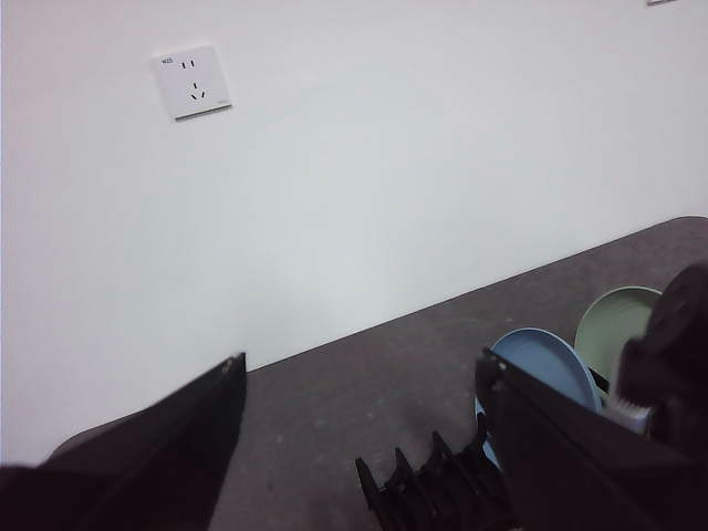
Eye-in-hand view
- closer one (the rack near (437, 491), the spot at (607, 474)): the spot at (607, 474)
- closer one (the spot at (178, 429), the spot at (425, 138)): the spot at (178, 429)
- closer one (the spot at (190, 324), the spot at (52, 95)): the spot at (52, 95)
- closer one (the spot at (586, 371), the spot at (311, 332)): the spot at (586, 371)
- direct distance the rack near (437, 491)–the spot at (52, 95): 74.6 centimeters
